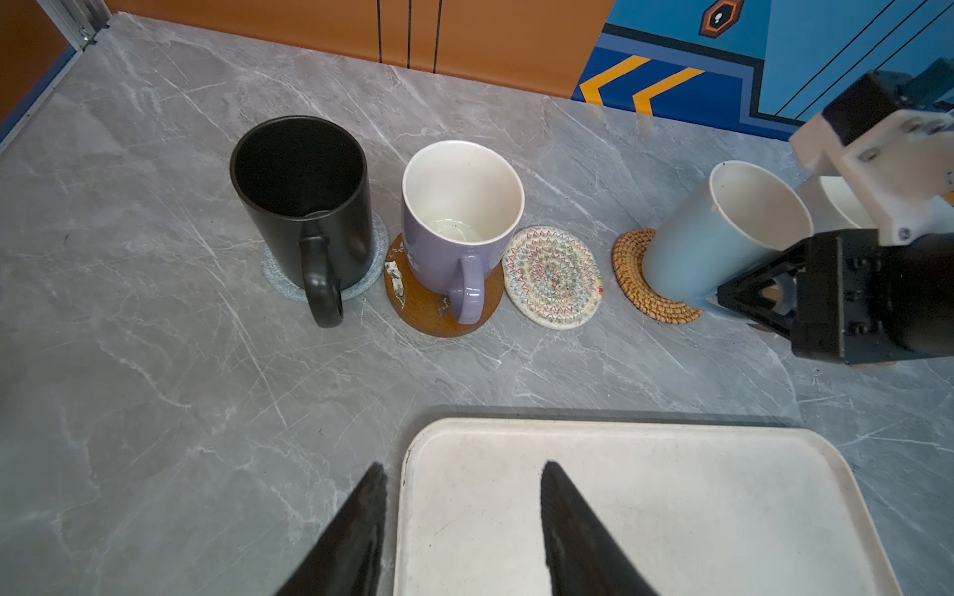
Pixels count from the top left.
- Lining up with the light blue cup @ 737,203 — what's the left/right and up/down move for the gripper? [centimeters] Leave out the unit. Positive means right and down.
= [24.4, -2.0]
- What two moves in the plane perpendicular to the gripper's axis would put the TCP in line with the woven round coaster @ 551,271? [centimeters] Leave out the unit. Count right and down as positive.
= [8.9, 4.4]
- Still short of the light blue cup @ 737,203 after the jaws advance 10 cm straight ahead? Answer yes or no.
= Yes
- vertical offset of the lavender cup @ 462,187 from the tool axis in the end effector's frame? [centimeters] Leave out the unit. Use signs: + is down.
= -3.5
